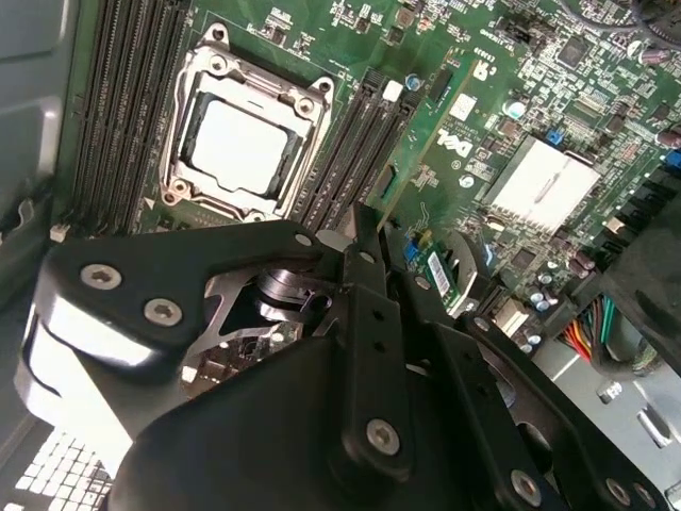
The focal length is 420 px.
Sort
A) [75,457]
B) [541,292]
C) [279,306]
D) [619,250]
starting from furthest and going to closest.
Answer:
[541,292] → [619,250] → [75,457] → [279,306]

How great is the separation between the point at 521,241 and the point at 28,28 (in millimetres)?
268

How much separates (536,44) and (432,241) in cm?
10.9

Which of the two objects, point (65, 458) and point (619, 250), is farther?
point (619, 250)

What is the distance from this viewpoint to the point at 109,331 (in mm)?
67

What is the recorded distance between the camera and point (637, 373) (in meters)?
0.214

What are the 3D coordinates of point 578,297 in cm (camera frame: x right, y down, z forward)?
(14.8, 2.8, 25.8)

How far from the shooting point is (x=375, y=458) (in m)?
0.061

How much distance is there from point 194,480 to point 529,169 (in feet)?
0.716

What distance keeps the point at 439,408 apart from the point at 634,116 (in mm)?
215

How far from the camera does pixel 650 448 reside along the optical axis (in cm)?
20.6

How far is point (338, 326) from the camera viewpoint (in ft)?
0.320

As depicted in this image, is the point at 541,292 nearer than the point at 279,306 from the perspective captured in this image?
No

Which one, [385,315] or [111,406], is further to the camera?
[385,315]

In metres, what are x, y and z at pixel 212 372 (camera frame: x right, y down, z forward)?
(-0.088, 0.083, 0.292)

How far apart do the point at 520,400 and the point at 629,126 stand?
0.190m

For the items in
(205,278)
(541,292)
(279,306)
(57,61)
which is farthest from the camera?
(541,292)

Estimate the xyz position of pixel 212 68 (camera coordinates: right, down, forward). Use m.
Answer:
(-0.062, -0.089, 0.204)

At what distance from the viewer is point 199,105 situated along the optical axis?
0.699 ft

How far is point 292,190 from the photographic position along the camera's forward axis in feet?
0.778

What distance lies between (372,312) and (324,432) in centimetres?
3.2

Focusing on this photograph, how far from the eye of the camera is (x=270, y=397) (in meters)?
0.072

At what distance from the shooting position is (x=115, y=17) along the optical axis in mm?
194
